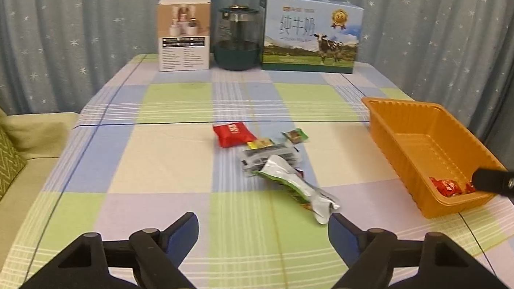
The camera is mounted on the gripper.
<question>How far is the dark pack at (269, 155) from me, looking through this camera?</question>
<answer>39 centimetres.</answer>
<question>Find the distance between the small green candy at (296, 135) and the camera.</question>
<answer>46 centimetres.</answer>
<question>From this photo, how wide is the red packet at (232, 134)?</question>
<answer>4 centimetres.</answer>
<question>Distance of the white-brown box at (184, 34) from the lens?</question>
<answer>63 centimetres.</answer>
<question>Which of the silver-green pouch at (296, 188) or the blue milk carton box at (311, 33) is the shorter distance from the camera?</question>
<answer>The silver-green pouch.</answer>
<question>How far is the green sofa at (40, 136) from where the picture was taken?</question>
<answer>79 centimetres.</answer>
